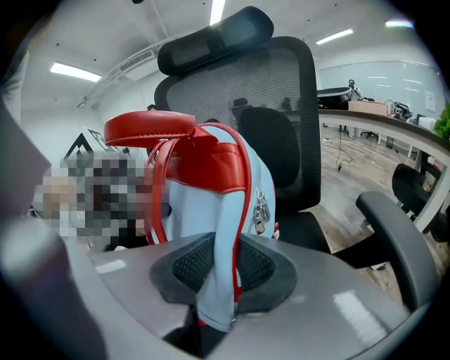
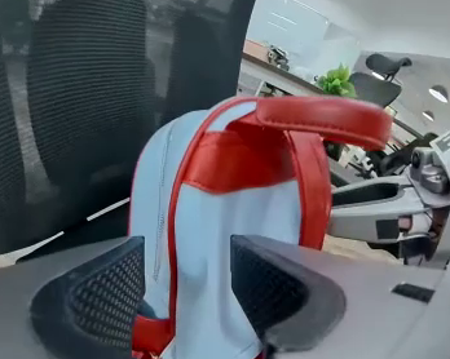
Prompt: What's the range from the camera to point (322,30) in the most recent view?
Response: Depth: 3752 millimetres.

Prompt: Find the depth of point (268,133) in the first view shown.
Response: Roughly 252 millimetres.

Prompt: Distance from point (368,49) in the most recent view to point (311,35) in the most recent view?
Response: Best guess: 1588 millimetres.

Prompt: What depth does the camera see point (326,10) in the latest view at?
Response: Maybe 3418 millimetres.

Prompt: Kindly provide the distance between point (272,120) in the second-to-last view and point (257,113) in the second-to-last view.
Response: Roughly 41 millimetres in a straight line.

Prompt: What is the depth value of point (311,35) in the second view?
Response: Somewhere near 3867 millimetres.

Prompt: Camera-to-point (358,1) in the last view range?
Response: It's about 3097 millimetres away.

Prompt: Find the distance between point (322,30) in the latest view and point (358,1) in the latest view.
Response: They're about 1216 millimetres apart.

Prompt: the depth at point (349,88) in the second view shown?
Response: 716 millimetres.

